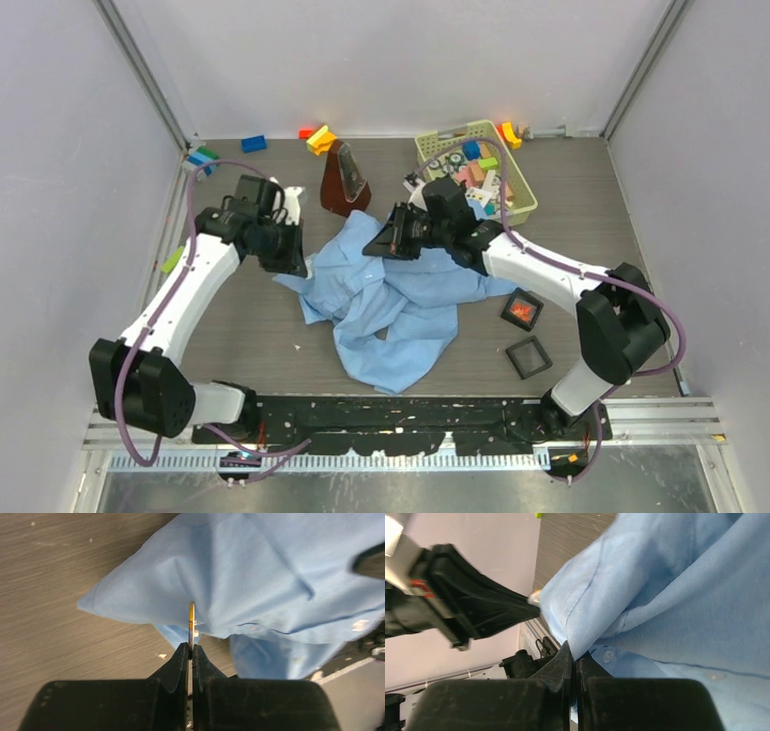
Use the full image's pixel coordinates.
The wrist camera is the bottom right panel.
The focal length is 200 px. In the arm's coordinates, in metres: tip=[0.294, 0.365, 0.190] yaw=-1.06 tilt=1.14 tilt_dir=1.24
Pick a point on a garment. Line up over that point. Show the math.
Garment: at (598, 604)
Going straight down, the gripper lands at: (631, 635)
Offset right in the picture ≈ 0.015 m (measured parallel to the ground, though from here the point appears left of the landing spot)
Offset up in the picture ≈ 0.031 m
Picture right, in the arm's axes = (cos(yaw), sin(yaw)) = (cos(-1.06), sin(-1.06)) = (0.489, -0.872)
Picture up, in the arm's axes = (-sin(yaw), cos(yaw)) = (0.872, 0.489)
Move = offset right * picture right + offset up * picture up = 0.015 * (0.489, -0.872) + 0.031 * (0.872, 0.489) = (0.034, 0.002) m
Goal = tip + move = (0.294, 0.365) + (0.034, 0.002) = (0.328, 0.367) m
Distance to move = sqrt(0.034^2 + 0.002^2) = 0.034 m
Already lined up (within 0.02 m)? 0.034 >= 0.02, so no
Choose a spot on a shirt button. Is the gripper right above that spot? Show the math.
Shirt button: at (607, 656)
Going straight down, the gripper lands at: (631, 635)
Offset right in the picture ≈ 0.001 m
Offset up in the picture ≈ -0.014 m
Picture right, in the arm's axes = (cos(yaw), sin(yaw)) = (cos(-1.06), sin(-1.06)) = (0.489, -0.872)
Picture up, in the arm's axes = (-sin(yaw), cos(yaw)) = (0.872, 0.489)
Move = offset right * picture right + offset up * picture up = 0.001 * (0.489, -0.872) + (-0.014) * (0.872, 0.489) = (-0.012, -0.008) m
Goal = tip + move = (0.294, 0.365) + (-0.012, -0.008) = (0.282, 0.357) m
Distance to move = sqrt((-0.012)^2 + (-0.008)^2) = 0.014 m
Lined up (within 0.02 m)? 0.014 < 0.02, so yes
